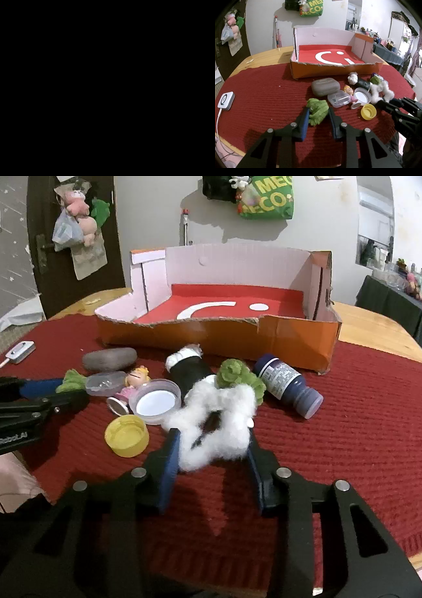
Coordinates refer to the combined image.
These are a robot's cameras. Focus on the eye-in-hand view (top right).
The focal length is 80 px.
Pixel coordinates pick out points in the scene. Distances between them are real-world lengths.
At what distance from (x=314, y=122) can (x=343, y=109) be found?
5.7 cm

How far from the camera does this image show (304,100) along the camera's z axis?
0.472 feet

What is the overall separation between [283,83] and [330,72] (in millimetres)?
112

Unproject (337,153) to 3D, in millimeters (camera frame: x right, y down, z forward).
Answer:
(27, 88, 80)

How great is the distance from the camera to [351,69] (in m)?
0.17

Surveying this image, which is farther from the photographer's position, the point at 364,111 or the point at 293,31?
the point at 293,31

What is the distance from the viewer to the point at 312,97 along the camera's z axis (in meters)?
0.15

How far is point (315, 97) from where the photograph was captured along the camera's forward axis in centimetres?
14.9

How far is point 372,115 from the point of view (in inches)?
4.59

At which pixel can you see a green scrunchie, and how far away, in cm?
(317, 110), 11.0 cm

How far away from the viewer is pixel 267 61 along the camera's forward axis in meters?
0.27

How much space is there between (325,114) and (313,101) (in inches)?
1.02

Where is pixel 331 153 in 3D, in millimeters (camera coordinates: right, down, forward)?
(18, 87, 81)

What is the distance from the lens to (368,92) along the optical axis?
148mm

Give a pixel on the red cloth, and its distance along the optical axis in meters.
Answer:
[266,90], 0.155 meters

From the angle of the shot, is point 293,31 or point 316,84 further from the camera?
point 293,31

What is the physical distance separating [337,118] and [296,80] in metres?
0.13

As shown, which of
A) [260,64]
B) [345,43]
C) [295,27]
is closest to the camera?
[260,64]

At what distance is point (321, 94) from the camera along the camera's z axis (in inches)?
5.23
